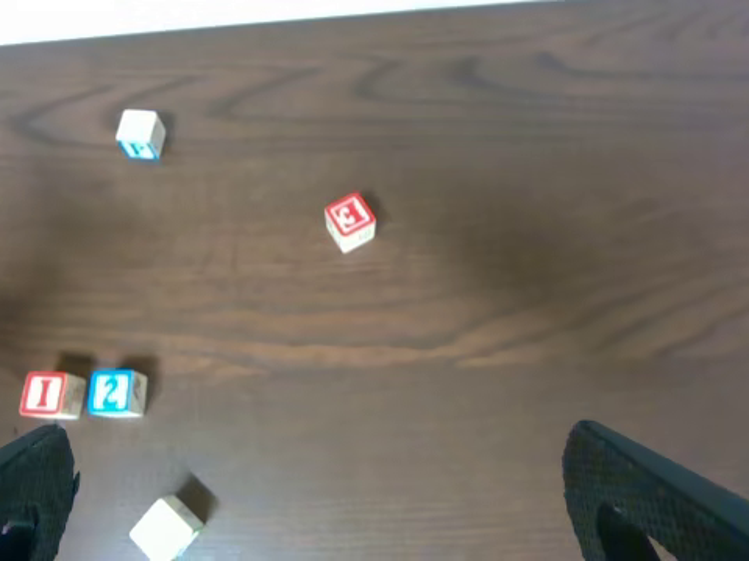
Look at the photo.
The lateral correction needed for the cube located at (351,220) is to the right.
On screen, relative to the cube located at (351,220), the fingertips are lower.
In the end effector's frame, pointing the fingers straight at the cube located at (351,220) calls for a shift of 2.9 cm to the right and 4.9 cm down.
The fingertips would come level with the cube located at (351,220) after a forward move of 29.8 cm.
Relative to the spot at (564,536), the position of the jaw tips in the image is higher.
